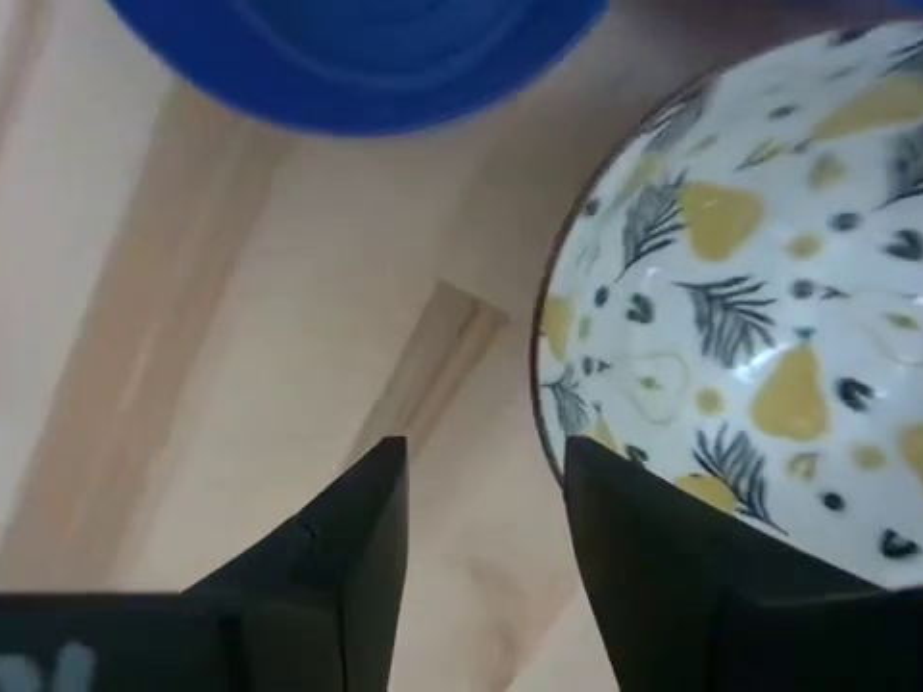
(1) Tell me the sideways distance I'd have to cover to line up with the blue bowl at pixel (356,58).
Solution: Left by 2.8 centimeters
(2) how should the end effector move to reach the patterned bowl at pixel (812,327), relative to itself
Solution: Right by 9.1 centimeters, then up by 0.4 centimeters, then forward by 5.8 centimeters
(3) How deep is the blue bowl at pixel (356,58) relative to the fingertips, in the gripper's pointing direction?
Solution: Roughly 7.6 centimeters
